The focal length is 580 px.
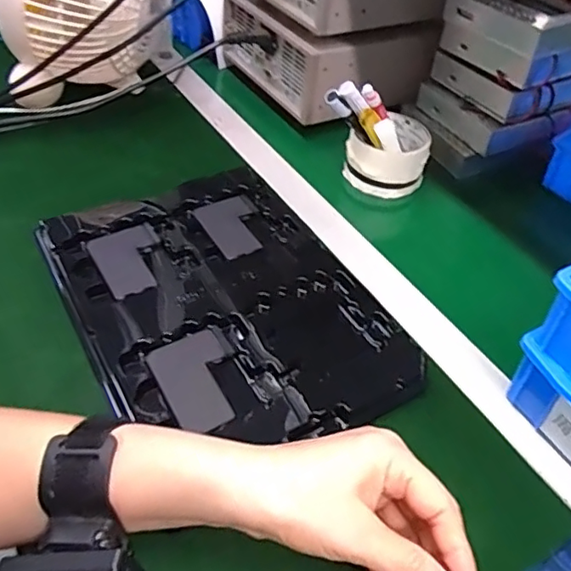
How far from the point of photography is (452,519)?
293 mm

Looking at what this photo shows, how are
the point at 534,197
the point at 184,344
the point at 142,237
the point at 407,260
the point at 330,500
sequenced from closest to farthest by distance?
the point at 330,500 → the point at 184,344 → the point at 142,237 → the point at 534,197 → the point at 407,260

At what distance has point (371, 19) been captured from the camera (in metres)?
0.618

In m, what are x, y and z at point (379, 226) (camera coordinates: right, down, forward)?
(0.106, -0.068, 0.642)

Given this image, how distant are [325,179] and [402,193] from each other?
10.0 cm

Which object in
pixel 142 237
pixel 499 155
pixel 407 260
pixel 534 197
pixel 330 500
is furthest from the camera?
pixel 407 260

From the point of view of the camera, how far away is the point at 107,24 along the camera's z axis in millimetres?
579

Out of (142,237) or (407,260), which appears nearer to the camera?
(142,237)

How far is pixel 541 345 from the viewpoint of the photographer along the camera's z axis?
38.3 centimetres

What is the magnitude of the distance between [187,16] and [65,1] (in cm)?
27.1

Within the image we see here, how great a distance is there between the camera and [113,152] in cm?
62.8

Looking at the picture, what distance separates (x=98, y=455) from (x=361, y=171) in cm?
40.1

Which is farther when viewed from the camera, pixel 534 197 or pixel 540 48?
pixel 534 197

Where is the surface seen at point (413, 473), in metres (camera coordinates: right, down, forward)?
(0.064, 0.093, 0.297)

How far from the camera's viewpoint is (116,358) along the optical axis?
16.43 inches

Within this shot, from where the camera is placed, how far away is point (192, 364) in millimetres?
424

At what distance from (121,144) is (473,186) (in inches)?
16.87

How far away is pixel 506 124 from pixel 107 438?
517mm

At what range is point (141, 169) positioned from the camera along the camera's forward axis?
63.6cm

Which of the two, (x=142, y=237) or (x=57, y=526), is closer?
(x=57, y=526)

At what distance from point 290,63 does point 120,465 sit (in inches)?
20.50

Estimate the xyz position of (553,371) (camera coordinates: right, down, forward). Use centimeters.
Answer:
(17.5, 5.5, 37.9)

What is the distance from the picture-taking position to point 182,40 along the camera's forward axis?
2.728 feet
